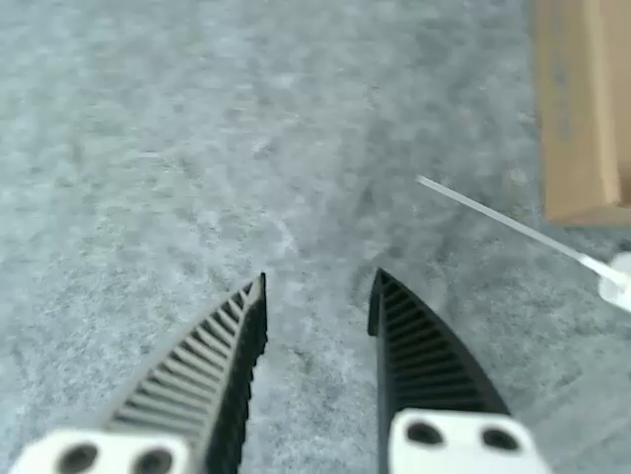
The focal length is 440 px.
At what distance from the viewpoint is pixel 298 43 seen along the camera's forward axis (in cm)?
23.1

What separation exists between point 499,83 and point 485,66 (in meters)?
0.011

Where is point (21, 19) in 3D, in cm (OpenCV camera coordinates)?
(-16.7, -12.6, 25.2)

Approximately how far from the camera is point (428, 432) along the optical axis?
7.7 centimetres

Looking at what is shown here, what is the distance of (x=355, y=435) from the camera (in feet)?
0.674

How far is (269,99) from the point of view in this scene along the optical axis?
0.749 feet

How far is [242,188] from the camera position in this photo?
0.731ft

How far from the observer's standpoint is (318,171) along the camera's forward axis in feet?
0.722

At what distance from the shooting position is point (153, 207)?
0.746ft

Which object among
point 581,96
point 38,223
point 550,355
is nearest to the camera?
point 581,96

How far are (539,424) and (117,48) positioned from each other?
0.281 meters

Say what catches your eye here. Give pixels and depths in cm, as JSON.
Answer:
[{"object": "tube", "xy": [497, 216], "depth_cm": 21.0}]

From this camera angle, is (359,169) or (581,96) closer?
(581,96)

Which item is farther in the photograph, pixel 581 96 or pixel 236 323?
pixel 581 96

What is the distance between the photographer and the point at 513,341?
20.4 centimetres

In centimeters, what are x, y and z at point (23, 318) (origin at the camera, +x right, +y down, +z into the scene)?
(-14.9, 3.9, 22.8)

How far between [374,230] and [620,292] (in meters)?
0.109

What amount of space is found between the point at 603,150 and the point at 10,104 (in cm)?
28.8
